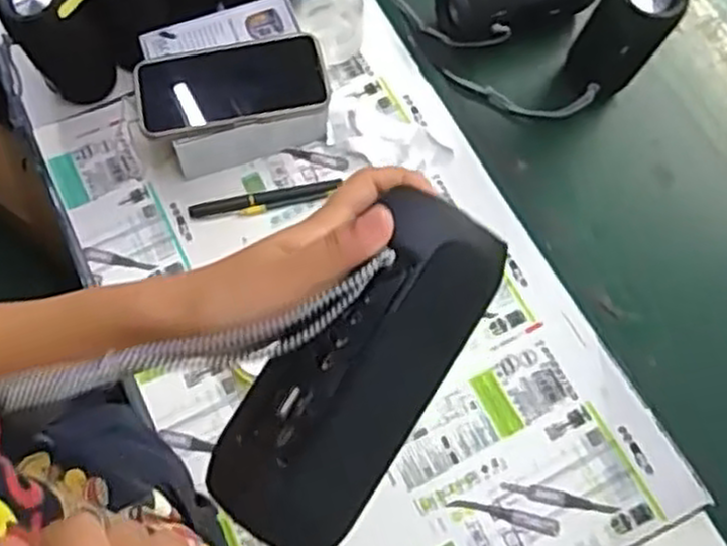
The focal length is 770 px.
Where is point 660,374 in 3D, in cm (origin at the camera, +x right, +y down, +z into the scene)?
(25.7, 8.6, 70.7)

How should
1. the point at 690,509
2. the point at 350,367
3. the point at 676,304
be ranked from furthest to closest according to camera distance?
the point at 676,304
the point at 690,509
the point at 350,367

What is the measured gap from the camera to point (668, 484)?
0.64 m

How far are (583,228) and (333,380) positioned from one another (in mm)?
503

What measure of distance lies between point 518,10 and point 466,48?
0.209ft

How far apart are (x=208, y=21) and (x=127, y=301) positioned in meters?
0.42

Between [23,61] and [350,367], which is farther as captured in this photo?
[23,61]

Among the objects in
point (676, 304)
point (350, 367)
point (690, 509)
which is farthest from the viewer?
point (676, 304)

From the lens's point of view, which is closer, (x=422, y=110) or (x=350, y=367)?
(x=350, y=367)

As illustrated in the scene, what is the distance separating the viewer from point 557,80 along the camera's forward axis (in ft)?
2.57

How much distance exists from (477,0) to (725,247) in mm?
333

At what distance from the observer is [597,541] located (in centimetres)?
64.3

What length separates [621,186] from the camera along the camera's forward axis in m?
0.77

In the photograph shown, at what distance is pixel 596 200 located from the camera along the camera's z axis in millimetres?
761

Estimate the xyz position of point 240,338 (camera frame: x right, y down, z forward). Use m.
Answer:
(-0.050, 0.025, 0.307)

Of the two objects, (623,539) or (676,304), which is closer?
(623,539)

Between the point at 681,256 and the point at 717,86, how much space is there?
0.645 ft

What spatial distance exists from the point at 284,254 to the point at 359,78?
47.6cm

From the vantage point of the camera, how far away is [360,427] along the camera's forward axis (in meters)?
0.32

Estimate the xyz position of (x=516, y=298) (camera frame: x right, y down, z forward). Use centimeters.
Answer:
(13.5, 2.0, 70.4)

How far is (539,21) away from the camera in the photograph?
30.47 inches

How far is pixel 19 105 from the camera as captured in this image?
26.91 inches

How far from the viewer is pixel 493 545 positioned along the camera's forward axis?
641mm
